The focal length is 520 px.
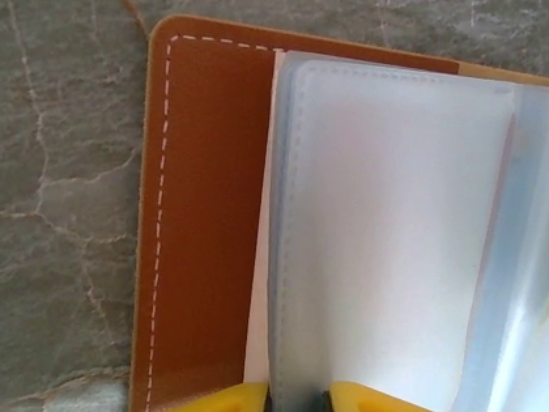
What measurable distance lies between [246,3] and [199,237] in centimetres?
4.2

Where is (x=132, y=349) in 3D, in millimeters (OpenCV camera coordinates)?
(-27, 28, 99)

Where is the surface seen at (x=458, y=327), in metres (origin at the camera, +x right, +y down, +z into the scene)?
(0.042, 0.028, 0.116)

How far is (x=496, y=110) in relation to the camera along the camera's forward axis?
10.2 centimetres

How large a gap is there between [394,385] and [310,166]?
0.175 ft

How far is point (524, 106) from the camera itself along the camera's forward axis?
0.348ft

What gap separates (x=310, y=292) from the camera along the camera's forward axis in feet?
0.312

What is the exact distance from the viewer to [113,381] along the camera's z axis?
100mm

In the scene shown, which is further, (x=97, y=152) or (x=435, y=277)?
(x=435, y=277)

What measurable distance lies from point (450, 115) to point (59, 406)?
0.304 feet

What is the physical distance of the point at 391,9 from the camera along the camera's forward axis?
0.097 metres

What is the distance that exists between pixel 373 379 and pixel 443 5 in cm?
7.7

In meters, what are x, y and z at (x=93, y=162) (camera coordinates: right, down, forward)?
(-0.030, -0.007, 0.087)

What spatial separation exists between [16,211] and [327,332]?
0.059 m

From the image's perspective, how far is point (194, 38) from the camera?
8.6 centimetres

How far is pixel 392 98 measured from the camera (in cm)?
9.3

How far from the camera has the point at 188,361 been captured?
0.336ft

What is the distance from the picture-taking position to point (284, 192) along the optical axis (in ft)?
0.302
